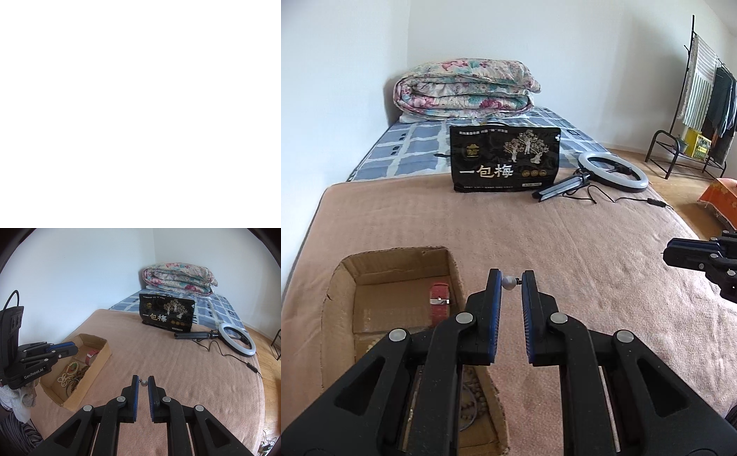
Q1. Please determine how far apart the red strap seen at 90,356 and point 209,428 are. Reply in plain English.
A1. roughly 31.9 centimetres

Q2. Does point 83,316 appear closer to the camera than the red strap seen at 90,356 in this picture? Answer yes or no.
A2. no

Q3. Where along the depth axis is point 109,355, counting from the camera? Reply in plain English.
A3. Close to 37.4 centimetres.

Q4. Please tell me the depth of point 180,383 as seen from the camera. Reply in plain English.
A4. I'd estimate 28.3 centimetres.

